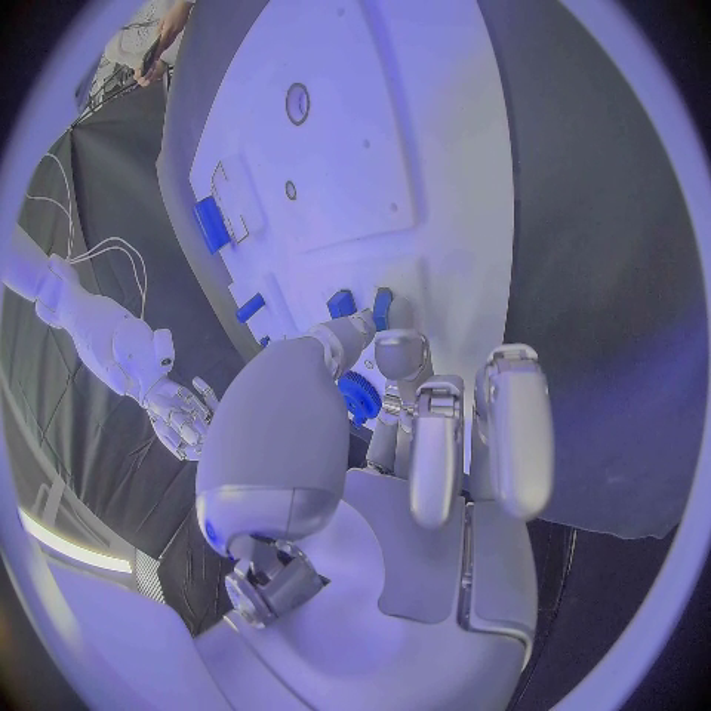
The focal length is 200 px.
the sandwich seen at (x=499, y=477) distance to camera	sandwich not visible
deeper object, the spot at (x=458, y=270) vs the spot at (x=360, y=391)	the spot at (x=360, y=391)
